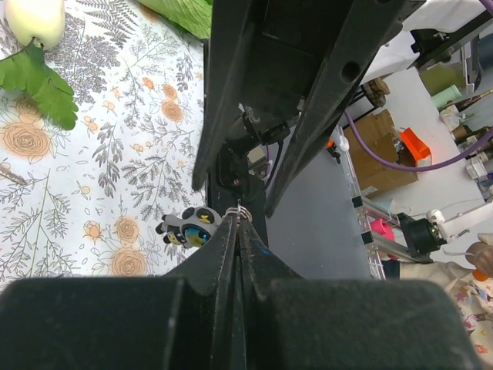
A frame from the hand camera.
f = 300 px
If someone wrongly assumed the white radish and the panda charm were equally far from the camera, would they underestimate or overestimate how big the panda charm is compared with the white radish?
1: overestimate
2: underestimate

1

Would turning the camera right swing it toward or away from the white radish?
1: toward
2: away from

2

To push the white radish away from the gripper, which side of it should your hand go on, right or left, as seen from the camera?
1: left
2: right

2

Rejecting the object shown lower in the frame, which of the white radish or the panda charm would be chosen?
1: the white radish
2: the panda charm

1

Which statement about distance from the camera is false: the white radish is nearer or the panda charm is nearer?
1: the panda charm is nearer
2: the white radish is nearer

2

